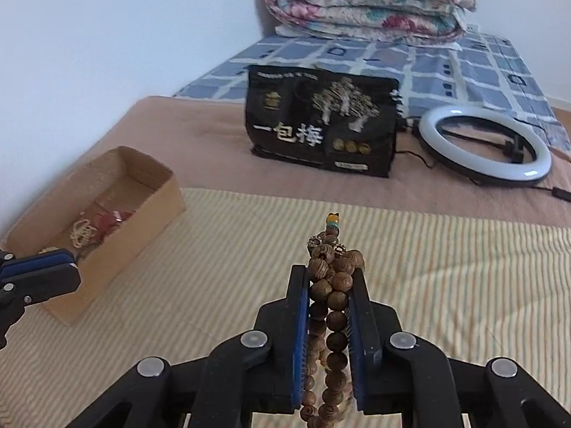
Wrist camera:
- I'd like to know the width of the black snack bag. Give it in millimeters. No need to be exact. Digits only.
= 148
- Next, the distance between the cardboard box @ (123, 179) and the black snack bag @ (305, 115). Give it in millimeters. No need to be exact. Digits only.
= 326
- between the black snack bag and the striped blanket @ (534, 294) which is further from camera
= black snack bag
